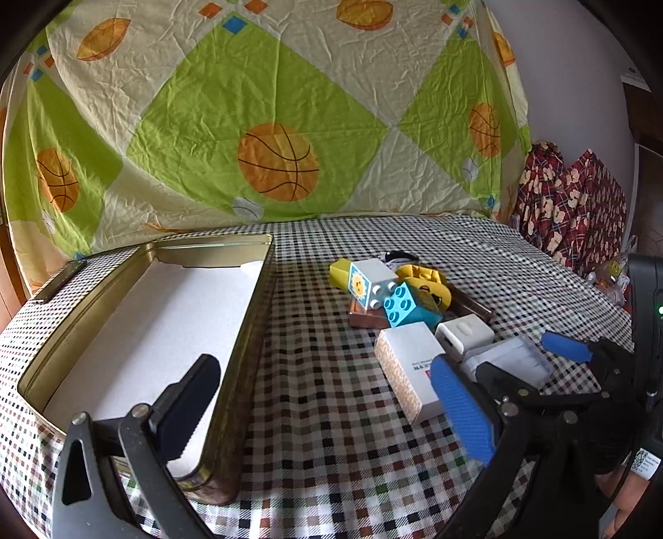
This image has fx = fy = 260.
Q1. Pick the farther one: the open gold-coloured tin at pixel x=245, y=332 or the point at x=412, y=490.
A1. The open gold-coloured tin at pixel x=245, y=332

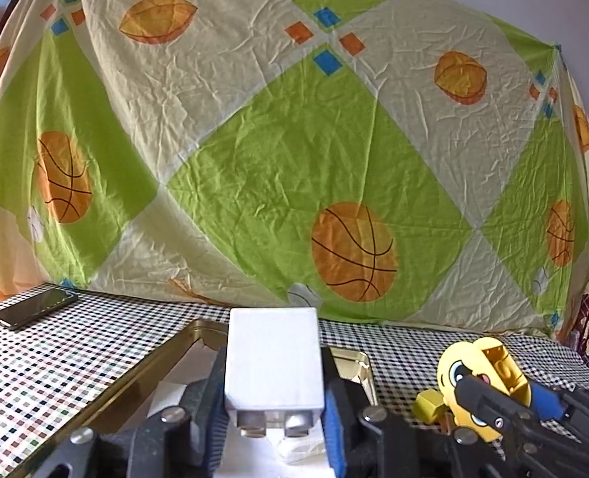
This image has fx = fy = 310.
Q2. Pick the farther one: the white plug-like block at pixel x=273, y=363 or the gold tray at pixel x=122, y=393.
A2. The gold tray

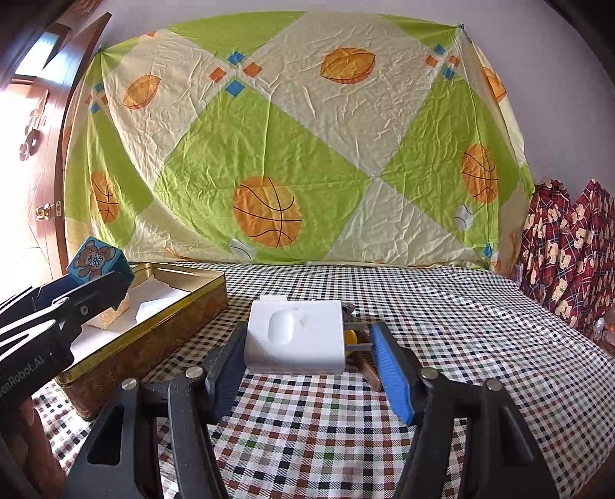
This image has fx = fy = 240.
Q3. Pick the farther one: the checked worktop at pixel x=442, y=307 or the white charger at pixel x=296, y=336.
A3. The checked worktop

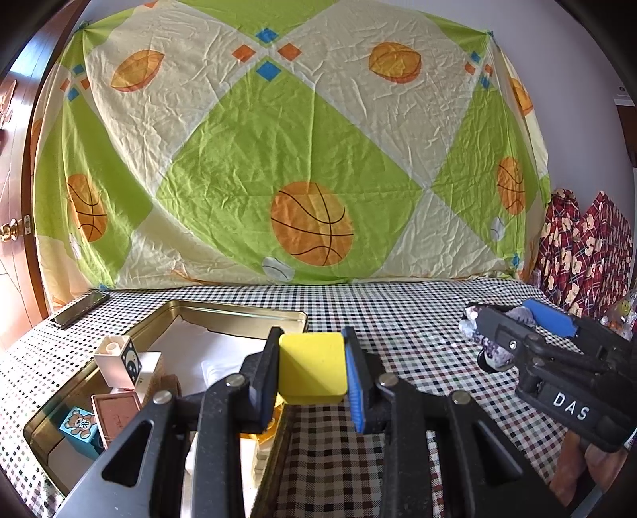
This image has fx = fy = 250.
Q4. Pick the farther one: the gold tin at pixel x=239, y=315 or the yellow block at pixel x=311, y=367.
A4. The gold tin

